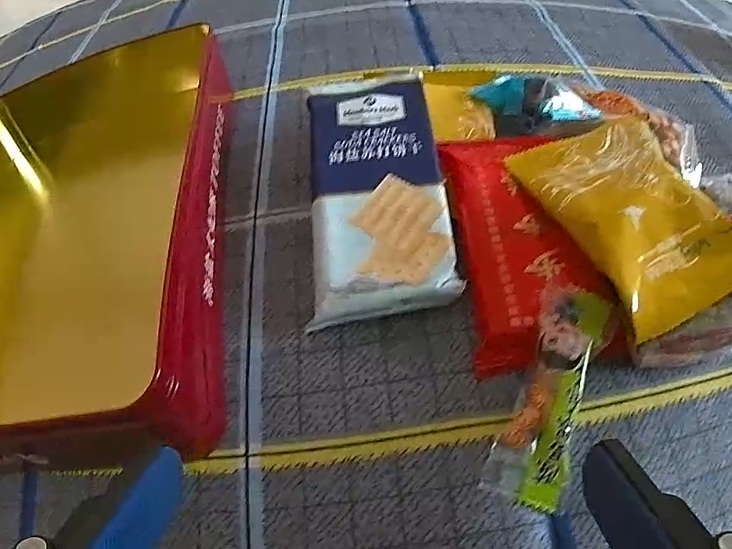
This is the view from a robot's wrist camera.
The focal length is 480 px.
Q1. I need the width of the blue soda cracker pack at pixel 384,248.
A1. Approx. 5.2 cm

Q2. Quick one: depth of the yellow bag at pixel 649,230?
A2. Approx. 15.3 cm

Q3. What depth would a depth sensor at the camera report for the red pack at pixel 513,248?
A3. Approx. 17.8 cm

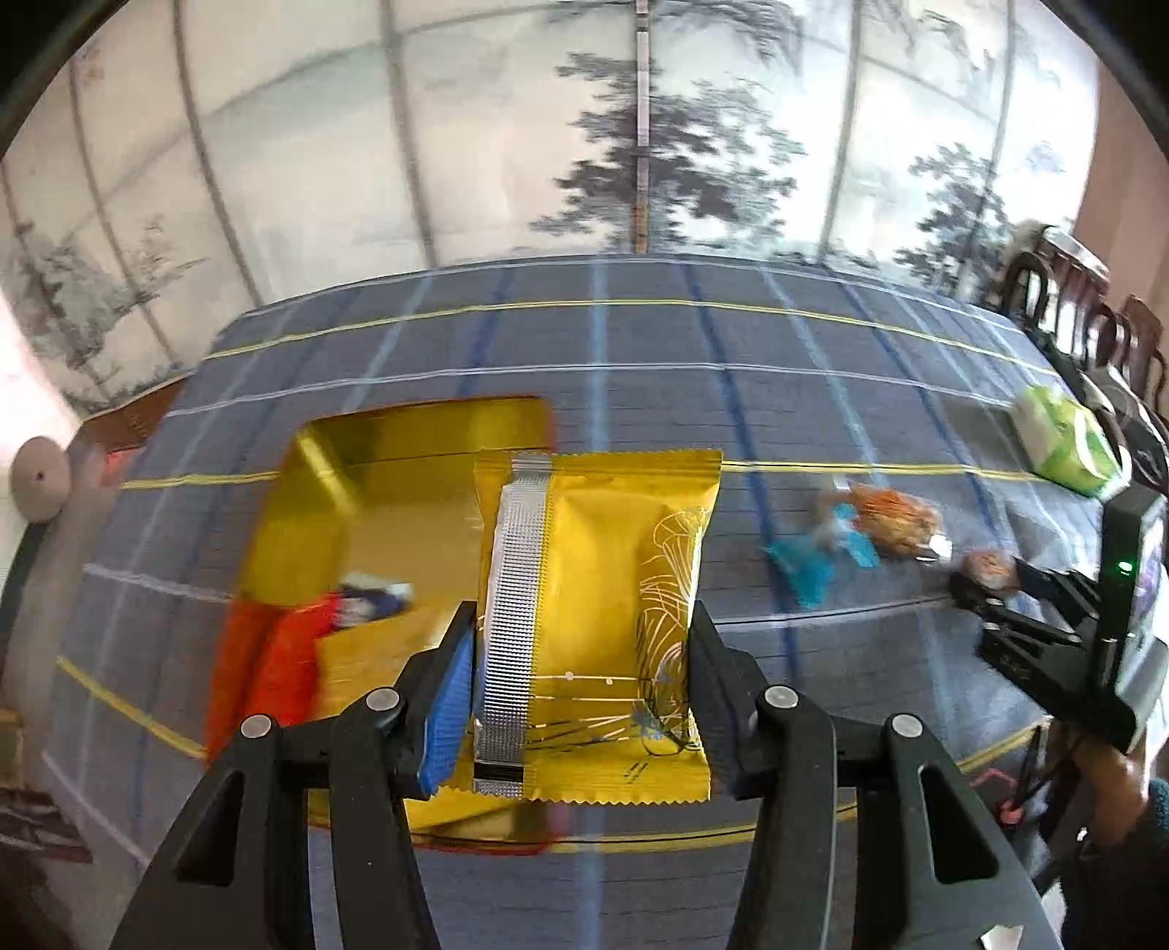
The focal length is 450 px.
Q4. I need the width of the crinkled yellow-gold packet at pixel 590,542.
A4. Approx. 4.8 cm

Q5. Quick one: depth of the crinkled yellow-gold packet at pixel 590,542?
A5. Approx. 10.8 cm

